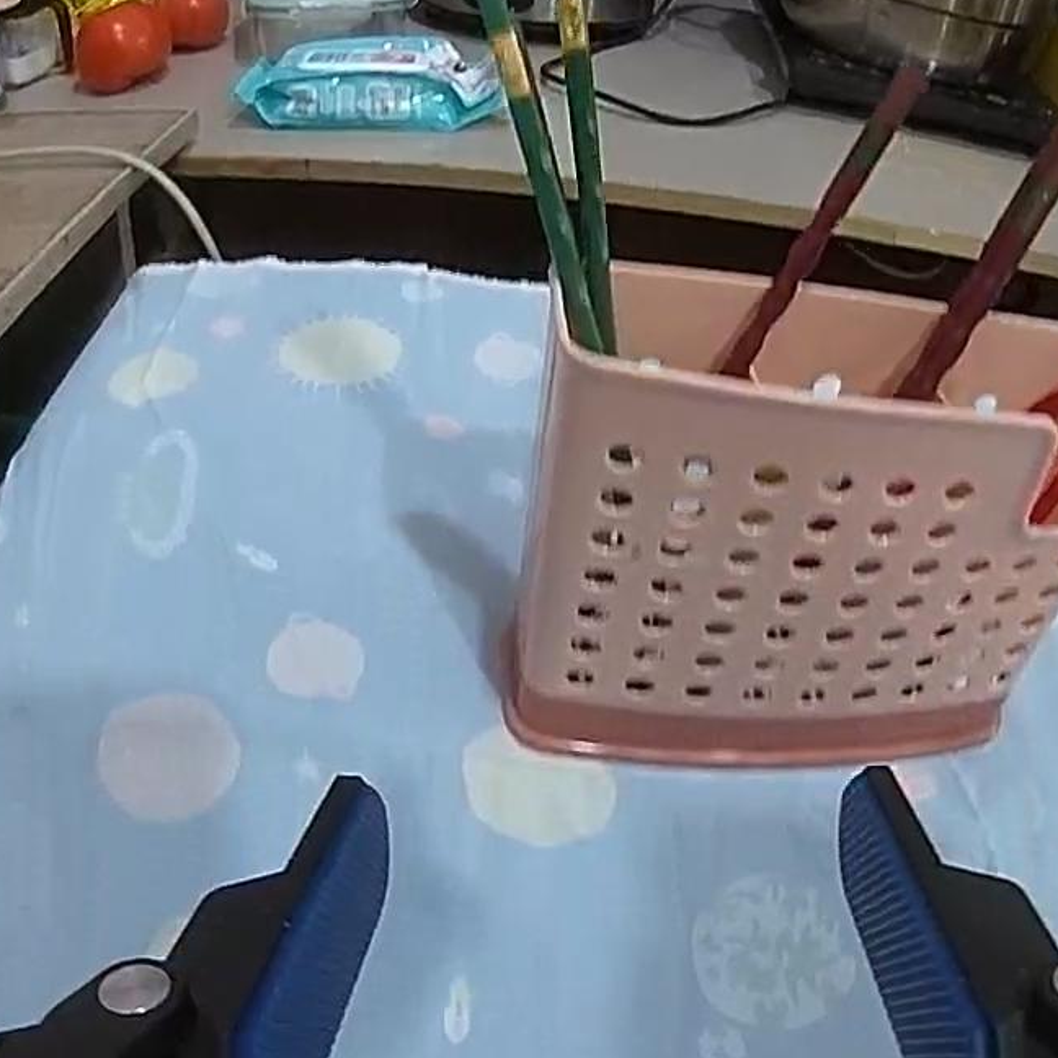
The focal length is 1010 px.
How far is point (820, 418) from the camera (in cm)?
24.6
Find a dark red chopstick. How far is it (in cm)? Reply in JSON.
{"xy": [900, 95], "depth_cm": 26.8}
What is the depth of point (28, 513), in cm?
36.9
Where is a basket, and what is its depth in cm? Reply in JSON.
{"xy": [764, 567], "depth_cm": 27.9}
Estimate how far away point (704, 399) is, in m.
0.242
